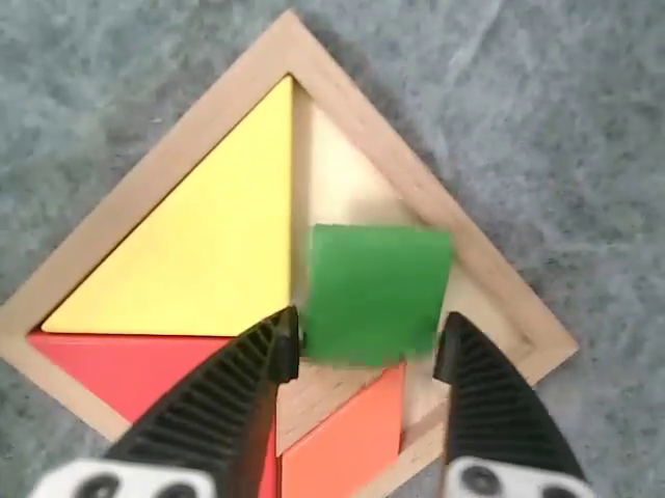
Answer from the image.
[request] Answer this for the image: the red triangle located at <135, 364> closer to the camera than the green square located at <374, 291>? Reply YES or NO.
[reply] NO
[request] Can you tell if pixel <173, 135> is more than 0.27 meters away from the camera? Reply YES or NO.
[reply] NO
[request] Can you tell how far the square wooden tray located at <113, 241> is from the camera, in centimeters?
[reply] 13.2 centimeters
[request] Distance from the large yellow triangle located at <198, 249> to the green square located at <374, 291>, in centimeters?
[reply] 5.1 centimeters
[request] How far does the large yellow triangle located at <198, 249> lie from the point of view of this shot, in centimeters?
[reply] 13.1 centimeters
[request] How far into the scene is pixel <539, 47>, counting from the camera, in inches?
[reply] 5.0 inches
